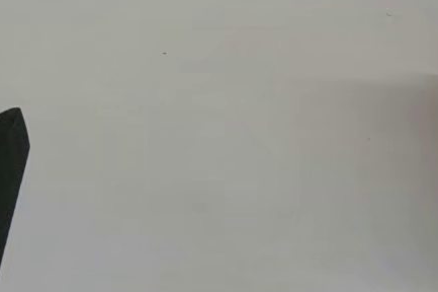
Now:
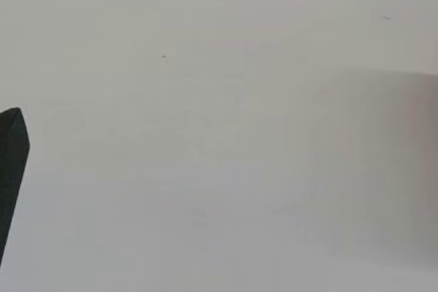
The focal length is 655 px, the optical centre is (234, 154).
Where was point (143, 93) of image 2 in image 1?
[144, 91]
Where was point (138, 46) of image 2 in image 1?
[138, 42]
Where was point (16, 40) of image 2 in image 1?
[16, 36]
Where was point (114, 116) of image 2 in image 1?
[115, 113]
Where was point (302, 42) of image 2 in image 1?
[305, 39]
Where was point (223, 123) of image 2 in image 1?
[224, 121]
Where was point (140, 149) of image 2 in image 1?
[141, 147]
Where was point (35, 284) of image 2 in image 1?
[36, 284]
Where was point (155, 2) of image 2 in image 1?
out of view
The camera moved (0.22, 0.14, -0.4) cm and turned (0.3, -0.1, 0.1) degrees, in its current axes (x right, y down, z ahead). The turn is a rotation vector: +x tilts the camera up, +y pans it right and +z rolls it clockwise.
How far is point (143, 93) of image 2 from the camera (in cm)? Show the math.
Same point in image 1: (144, 91)
Lens distortion: small
Corrected for the turn = (144, 91) rotated by (-0.3, 0.1, -0.1) degrees = (145, 95)
Shift in x = 145 - 143 = 2 px, too small to triangulate
Estimated depth: about 48.1 cm
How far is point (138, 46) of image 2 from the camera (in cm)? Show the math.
Same point in image 1: (138, 42)
Lens distortion: small
Corrected for the turn = (138, 42) rotated by (-0.3, 0.1, -0.1) degrees = (139, 46)
Shift in x = 139 - 138 = 1 px, too small to triangulate
Estimated depth: about 53.2 cm
